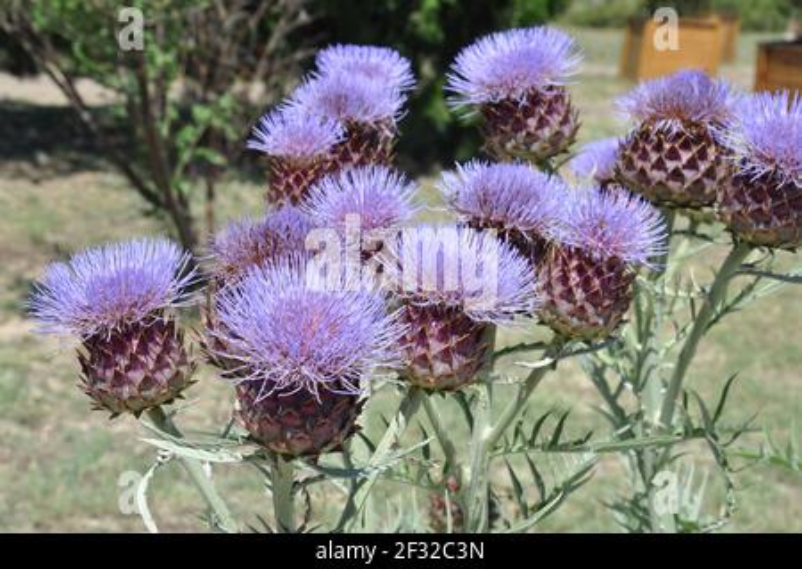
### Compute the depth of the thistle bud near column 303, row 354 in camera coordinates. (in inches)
26.4 inches

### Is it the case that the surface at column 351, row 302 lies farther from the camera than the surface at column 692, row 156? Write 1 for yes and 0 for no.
0

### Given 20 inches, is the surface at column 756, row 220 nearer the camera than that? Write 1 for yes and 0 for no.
0

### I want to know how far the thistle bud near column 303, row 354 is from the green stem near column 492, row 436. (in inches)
6.6 inches

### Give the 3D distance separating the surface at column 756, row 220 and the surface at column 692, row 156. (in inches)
2.3 inches

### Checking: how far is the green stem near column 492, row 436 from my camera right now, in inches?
31.8 inches

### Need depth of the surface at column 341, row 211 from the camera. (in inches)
30.3 inches

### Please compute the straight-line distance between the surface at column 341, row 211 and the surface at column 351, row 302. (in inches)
3.8 inches

